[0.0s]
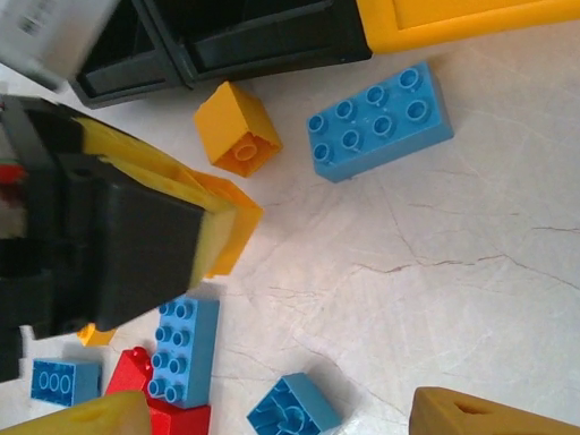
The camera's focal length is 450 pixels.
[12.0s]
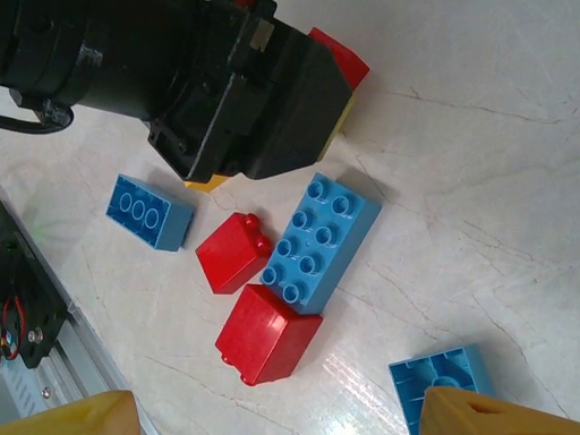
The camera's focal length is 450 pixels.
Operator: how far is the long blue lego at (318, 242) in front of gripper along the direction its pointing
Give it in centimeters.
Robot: 12cm from the fingertips.
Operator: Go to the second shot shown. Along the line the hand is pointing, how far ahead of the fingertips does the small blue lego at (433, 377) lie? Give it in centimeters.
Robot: Looks like 7cm.
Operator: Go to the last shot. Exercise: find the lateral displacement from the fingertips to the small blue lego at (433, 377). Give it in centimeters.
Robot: My estimate is 6cm to the right.
